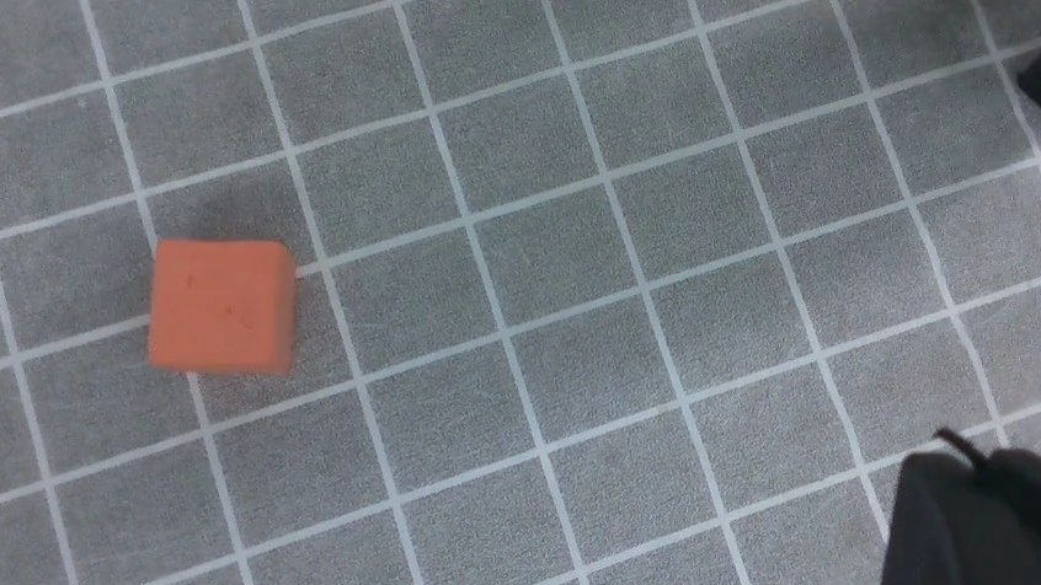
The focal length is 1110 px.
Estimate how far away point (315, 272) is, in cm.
35.0
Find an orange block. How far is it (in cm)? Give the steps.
Location: (222, 322)
Endpoints: (220, 371), (223, 241)
Span in the image = √((223 − 220)² + (371 − 241)²) = 130 px
Real span ≈ 3.7 cm
Distance from the camera = focal length × real span / span in the image = 1110 × 3.7 / 130 = 31.6 cm
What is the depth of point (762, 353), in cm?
35.9
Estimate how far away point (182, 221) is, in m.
0.349
